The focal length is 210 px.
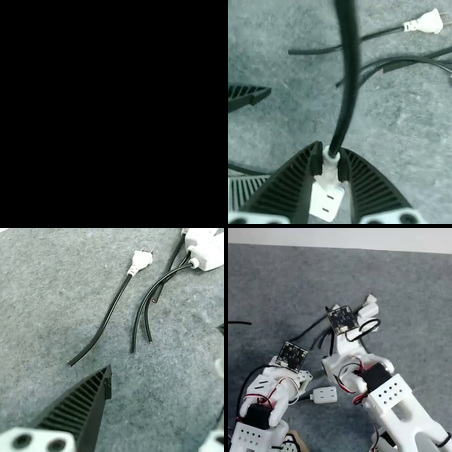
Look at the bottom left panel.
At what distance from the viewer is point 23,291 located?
11.37 inches

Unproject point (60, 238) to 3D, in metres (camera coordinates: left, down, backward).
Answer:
(0.079, -0.156, -0.328)

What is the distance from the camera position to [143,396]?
18.4cm

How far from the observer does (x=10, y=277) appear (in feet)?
1.021

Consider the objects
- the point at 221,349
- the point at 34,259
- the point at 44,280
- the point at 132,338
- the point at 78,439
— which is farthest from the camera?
the point at 34,259

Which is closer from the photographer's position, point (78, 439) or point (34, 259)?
point (78, 439)

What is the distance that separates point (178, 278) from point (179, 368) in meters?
0.107

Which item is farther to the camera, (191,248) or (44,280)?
(44,280)

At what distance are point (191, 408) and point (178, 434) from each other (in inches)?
0.91

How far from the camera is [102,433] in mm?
179

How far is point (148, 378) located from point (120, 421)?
0.144 feet

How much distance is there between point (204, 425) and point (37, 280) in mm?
262

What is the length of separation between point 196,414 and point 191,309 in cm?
10.2

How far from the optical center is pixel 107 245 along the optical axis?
293 millimetres

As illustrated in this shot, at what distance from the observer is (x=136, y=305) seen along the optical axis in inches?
9.12

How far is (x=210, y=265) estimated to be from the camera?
218 mm

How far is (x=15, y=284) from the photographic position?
0.987 ft

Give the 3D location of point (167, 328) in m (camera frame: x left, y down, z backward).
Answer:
(-0.055, -0.012, -0.209)

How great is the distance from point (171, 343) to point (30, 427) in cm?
15.2

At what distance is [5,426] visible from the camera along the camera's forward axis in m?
0.203

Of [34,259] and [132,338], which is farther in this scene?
[34,259]

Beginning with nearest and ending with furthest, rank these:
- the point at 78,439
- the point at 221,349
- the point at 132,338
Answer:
the point at 78,439
the point at 221,349
the point at 132,338

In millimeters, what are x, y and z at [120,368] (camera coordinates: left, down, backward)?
(-8, 27, -201)
